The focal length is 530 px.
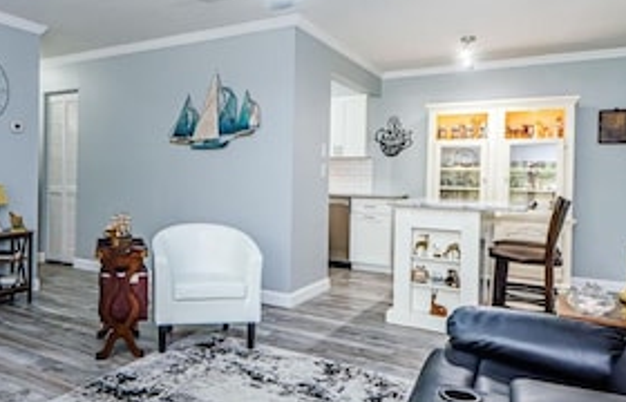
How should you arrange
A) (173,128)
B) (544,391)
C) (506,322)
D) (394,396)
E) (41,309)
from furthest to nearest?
(173,128), (41,309), (394,396), (506,322), (544,391)

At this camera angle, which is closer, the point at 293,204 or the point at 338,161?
the point at 293,204

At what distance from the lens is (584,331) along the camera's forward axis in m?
2.20

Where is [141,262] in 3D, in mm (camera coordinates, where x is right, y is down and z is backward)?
(-1123, 389, -3279)

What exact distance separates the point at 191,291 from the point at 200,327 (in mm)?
722

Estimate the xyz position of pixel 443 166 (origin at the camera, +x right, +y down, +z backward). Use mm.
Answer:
(1398, -430, -6618)

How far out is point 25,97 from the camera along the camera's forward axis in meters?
4.29

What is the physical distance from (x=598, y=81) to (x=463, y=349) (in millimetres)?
4915

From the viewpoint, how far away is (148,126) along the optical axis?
16.6 feet

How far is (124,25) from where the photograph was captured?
444cm

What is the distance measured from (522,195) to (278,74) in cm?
329

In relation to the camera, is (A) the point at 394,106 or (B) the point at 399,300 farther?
(A) the point at 394,106

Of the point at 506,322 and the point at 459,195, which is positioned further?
the point at 459,195

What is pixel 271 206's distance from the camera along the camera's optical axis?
4.55 meters

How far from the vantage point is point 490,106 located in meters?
6.34

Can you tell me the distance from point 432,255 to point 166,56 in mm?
2968

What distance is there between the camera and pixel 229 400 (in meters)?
2.68

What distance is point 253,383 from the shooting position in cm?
293

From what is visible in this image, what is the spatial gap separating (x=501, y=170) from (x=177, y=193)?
3.57 meters

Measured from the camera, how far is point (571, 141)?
20.0 feet

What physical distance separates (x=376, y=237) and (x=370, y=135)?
1.36 m

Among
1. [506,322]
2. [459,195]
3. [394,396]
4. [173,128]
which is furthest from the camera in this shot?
[459,195]

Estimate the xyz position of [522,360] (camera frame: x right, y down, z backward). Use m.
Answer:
(0.69, 0.55, -2.10)
